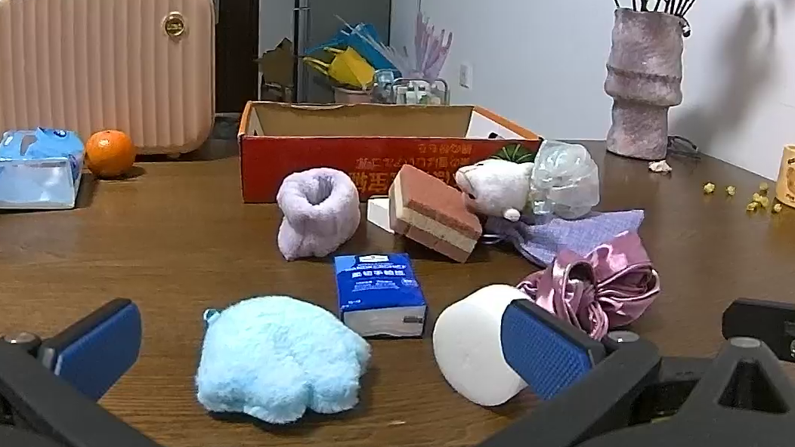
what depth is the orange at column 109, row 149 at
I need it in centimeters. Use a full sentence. The orange at column 109, row 149 sits 63.6 centimeters from the camera.
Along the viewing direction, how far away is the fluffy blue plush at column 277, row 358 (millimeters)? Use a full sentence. The depth of the fluffy blue plush at column 277, row 358 is 267 millimeters.
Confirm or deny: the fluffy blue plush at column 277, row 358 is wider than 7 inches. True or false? False
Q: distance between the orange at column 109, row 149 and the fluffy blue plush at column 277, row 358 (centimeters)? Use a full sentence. Measured in 3D, the distance from the orange at column 109, row 149 to the fluffy blue plush at column 277, row 358 is 45.0 centimeters.
